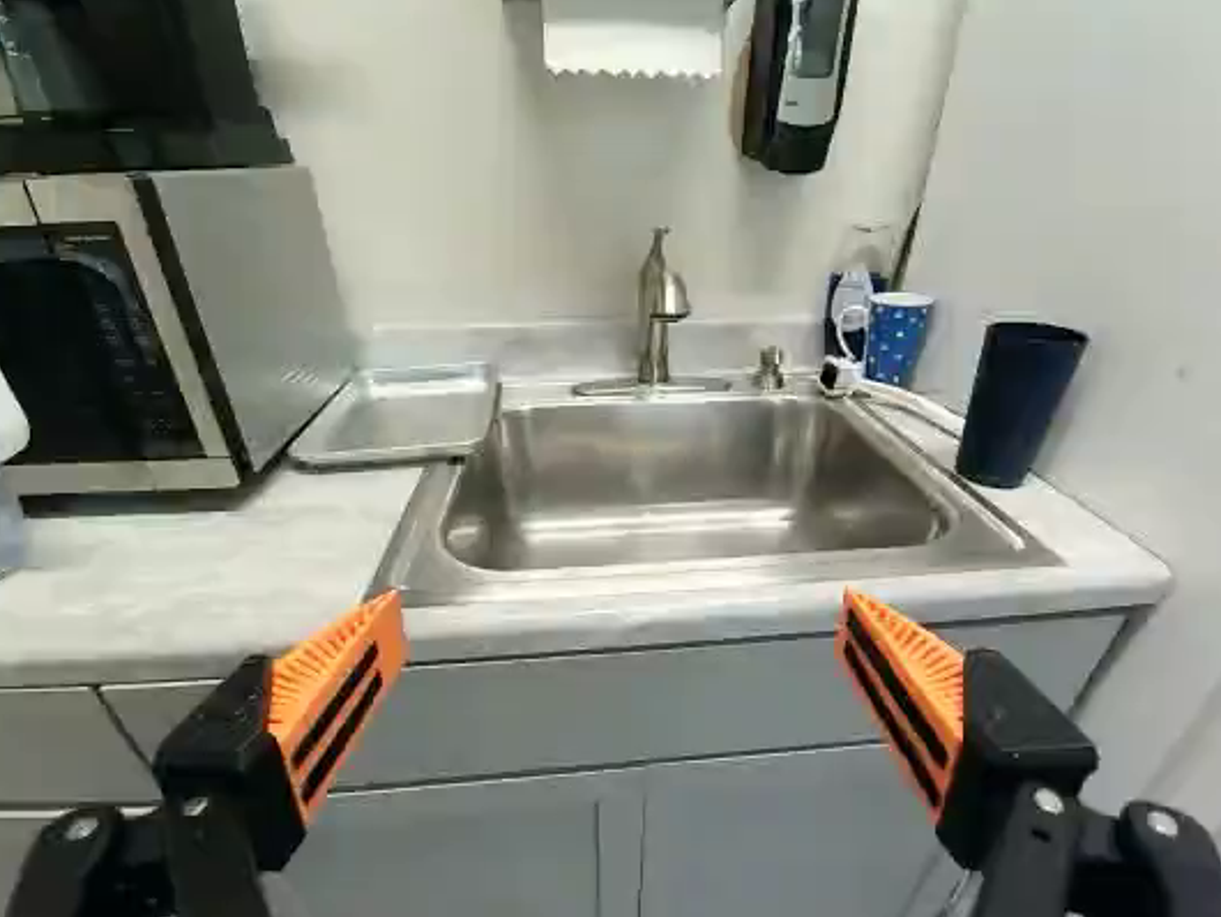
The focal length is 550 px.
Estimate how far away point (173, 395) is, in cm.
52.1
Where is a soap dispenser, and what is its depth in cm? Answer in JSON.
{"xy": [802, 44], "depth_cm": 70.0}
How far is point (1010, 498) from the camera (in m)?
0.59
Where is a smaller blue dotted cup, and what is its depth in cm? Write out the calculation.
Position in the image: (897, 337)
Endpoints: (891, 383), (903, 294)
Size in the image = √((903 − 891)² + (383 − 294)²) = 90 px
Physical size ≈ 13.1 cm
Distance = focal length × physical size / size in the image = 550 × 13.1 / 90 = 80.1 cm
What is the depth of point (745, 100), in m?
0.80
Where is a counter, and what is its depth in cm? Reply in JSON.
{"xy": [229, 570], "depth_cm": 50.6}
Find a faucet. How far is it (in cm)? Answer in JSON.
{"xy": [660, 312], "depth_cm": 64.0}
